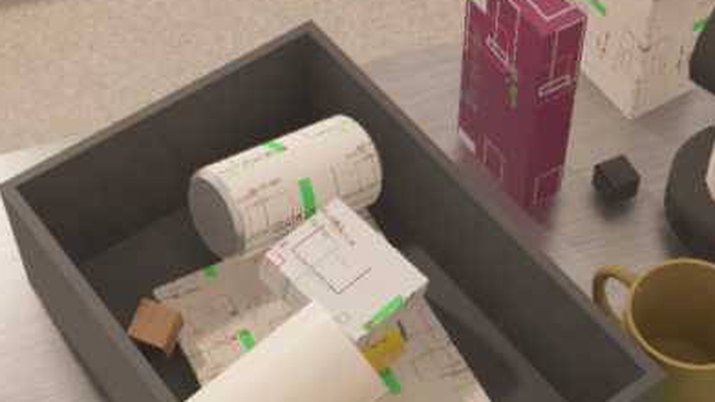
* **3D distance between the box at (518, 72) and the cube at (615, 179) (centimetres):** 13.8
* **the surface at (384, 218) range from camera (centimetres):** 114.6
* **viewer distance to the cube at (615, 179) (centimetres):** 113.8
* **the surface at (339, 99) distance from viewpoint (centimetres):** 112.0
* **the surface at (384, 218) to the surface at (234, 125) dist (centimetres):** 13.4
